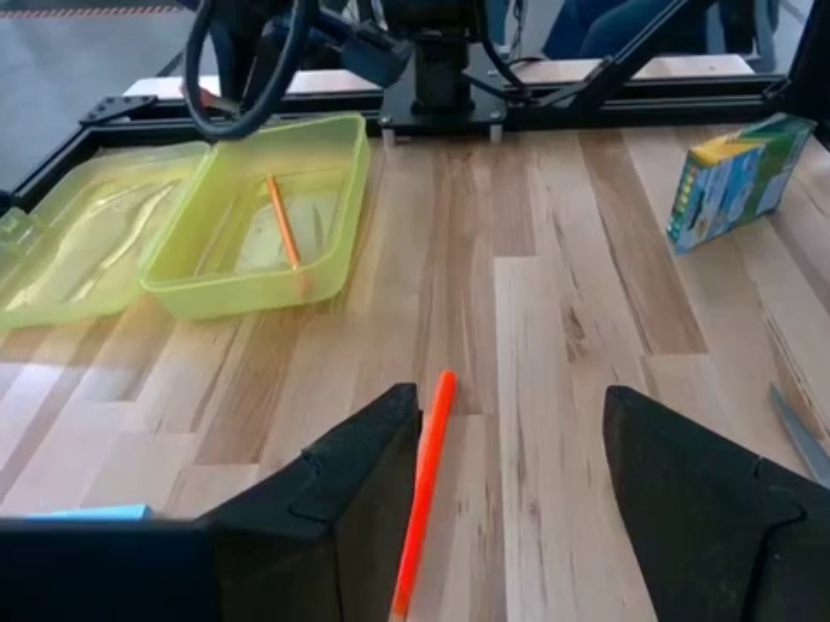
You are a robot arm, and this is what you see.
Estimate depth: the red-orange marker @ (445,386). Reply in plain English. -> The camera is 33 cm from the red-orange marker @ (445,386).
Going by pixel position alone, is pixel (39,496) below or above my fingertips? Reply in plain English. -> Pixel (39,496) appears below the fingertips in the picture.
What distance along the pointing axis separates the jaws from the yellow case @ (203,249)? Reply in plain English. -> 34 cm in the pointing direction.
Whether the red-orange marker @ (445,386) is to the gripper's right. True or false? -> False.
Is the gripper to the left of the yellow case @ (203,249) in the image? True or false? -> False.
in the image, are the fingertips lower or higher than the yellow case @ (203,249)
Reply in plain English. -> In the image, the fingertips appear lower than the yellow case @ (203,249).
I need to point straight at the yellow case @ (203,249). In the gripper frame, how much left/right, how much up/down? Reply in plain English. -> To center the yellow case @ (203,249) on the tool axis, the gripper moves 23 cm to the left and 5 cm down.
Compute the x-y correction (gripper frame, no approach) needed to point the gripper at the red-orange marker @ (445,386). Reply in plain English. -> The alignment correction needed for the red-orange marker @ (445,386) in the gripper's own frame is 3 cm to the left and 10 cm down.
